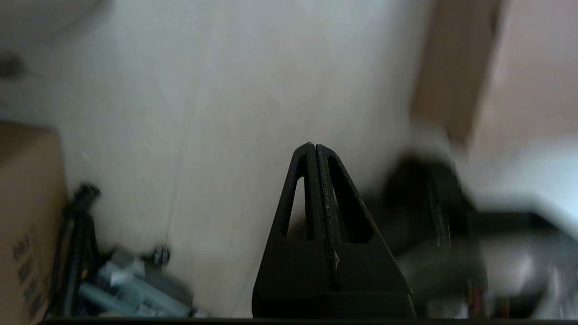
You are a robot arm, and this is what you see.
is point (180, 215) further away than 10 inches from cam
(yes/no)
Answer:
Yes.
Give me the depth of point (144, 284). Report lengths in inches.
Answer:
25.2
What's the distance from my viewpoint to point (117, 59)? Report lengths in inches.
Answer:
17.9
